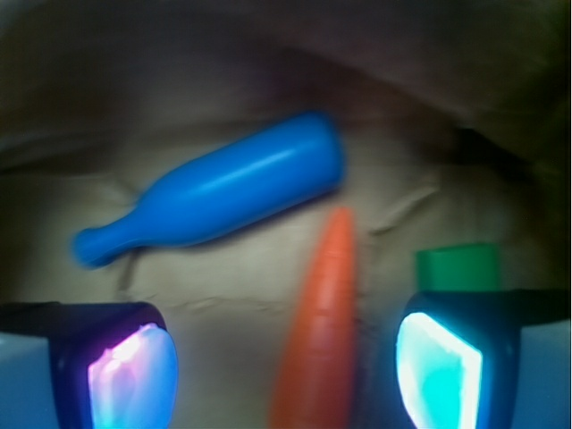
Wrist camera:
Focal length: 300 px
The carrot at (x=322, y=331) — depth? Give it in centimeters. 10.6 cm or so.
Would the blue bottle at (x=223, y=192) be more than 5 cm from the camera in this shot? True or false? True
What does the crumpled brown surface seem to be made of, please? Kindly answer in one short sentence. It seems to be made of brown paper.
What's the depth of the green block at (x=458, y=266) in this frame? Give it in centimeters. About 11.3 cm from the camera.
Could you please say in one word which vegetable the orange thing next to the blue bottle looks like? Carrot
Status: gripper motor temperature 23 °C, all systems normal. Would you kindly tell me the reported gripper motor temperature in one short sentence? The gripper motor temperature is 23 °C.
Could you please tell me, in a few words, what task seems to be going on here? Picking up small objects
